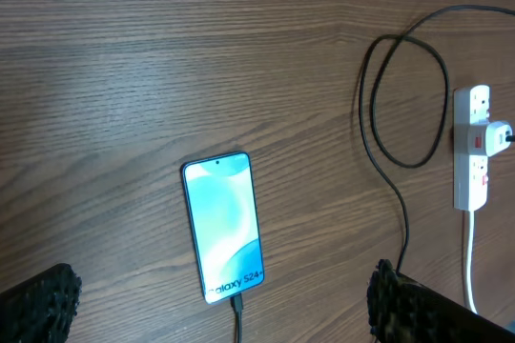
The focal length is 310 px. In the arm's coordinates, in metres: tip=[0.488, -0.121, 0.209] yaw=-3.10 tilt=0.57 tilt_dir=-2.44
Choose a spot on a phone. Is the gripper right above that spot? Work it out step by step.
Phone: pixel (217, 176)
Where the gripper would land: (121, 182)
Gap right in the image ≈ 0.092 m
Gap up in the image ≈ 0.001 m
Image right, in the arm's axes = (cos(yaw), sin(yaw)) = (cos(-3.10), sin(-3.10)) = (-0.999, -0.042)
Image up, in the arm's axes = (-sin(yaw), cos(yaw)) = (0.042, -0.999)
Move = gap right * image right + gap up * image up = 0.092 * (-0.999, -0.042) + 0.001 * (0.042, -0.999) = (-0.092, -0.005) m
Target = tip + move = (0.488, -0.121) + (-0.092, -0.005) = (0.396, -0.126) m
Length of the move = sqrt((-0.092)^2 + (-0.005)^2) = 0.092 m
Lined up (within 0.02 m)? 0.092 >= 0.02, so no
